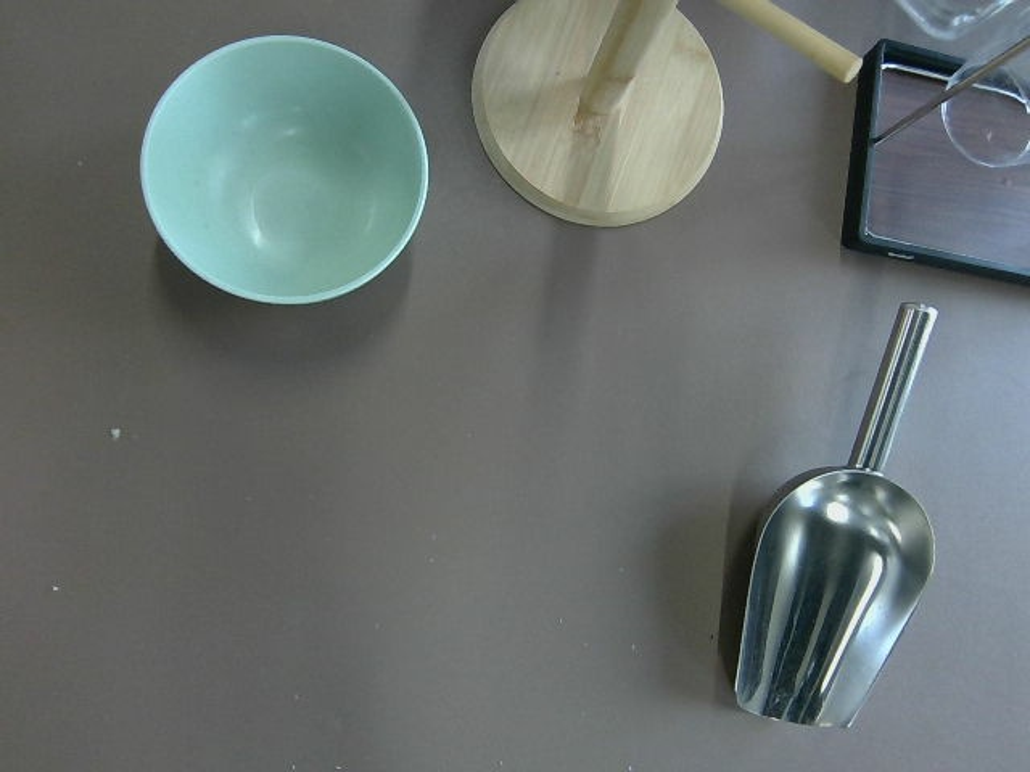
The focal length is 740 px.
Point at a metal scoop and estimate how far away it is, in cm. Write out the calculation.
Location: (842, 566)
Opposite edges: (803, 723), (907, 305)
Span in the image = √((907 - 803)² + (723 - 305)²) = 431 px
Actual span ≈ 23.3 cm
Distance from the camera = focal length × actual span / span in the image = 740 × 23.3 / 431 = 40.0 cm
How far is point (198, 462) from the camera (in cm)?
39.2
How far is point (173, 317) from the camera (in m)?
0.40
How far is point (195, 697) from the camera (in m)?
0.38
